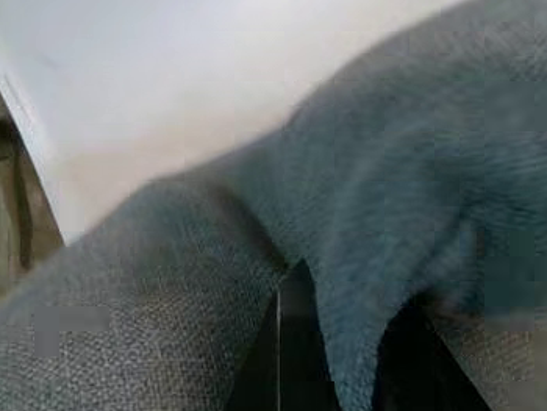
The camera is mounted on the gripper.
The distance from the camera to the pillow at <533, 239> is 7.8 centimetres.
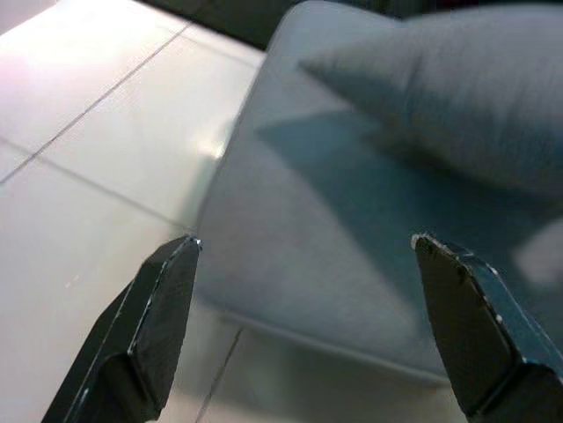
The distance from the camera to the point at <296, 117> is 41.6 centimetres.
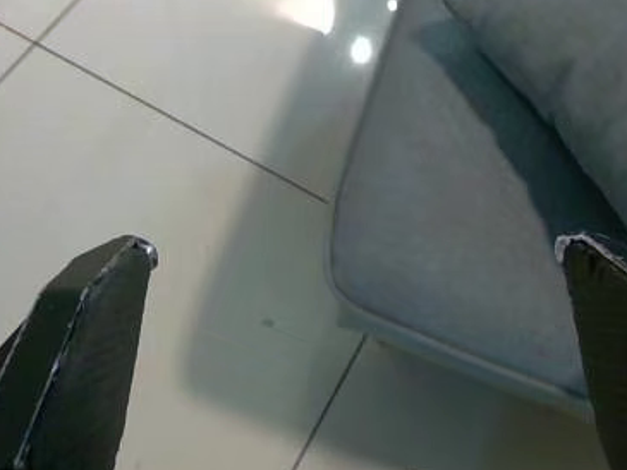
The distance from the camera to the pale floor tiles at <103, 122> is 92.0 centimetres.
